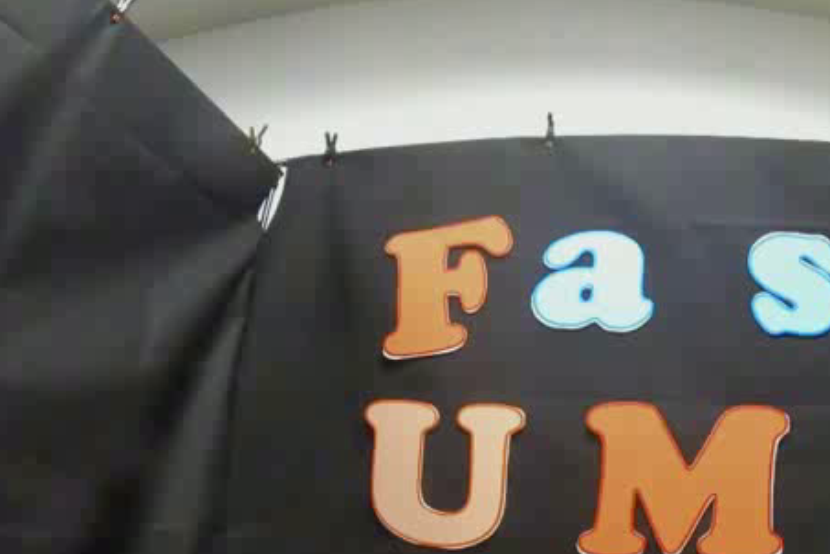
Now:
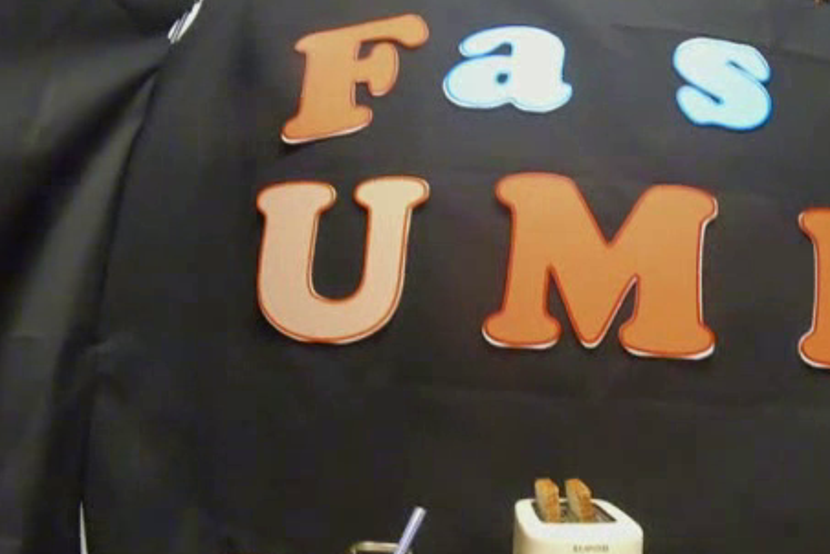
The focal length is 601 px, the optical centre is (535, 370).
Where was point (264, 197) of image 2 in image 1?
[371, 410]
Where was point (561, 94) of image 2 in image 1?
[643, 311]
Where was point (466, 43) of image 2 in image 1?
[549, 252]
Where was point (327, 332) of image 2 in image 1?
[438, 539]
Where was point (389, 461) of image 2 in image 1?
out of view
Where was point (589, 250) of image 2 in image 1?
[671, 472]
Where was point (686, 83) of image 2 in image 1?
[760, 289]
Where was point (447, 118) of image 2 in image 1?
[537, 338]
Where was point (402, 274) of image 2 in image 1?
[504, 493]
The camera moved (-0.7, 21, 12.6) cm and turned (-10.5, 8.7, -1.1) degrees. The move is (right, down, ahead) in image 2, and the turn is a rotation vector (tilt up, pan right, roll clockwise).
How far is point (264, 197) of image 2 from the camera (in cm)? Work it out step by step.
In image 1: (371, 410)
Lens distortion: too large to triangulate
Estimated depth: about 88.9 cm
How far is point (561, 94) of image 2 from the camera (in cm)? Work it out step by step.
In image 1: (643, 311)
Lens distortion: too large to triangulate
Estimated depth: about 90.9 cm
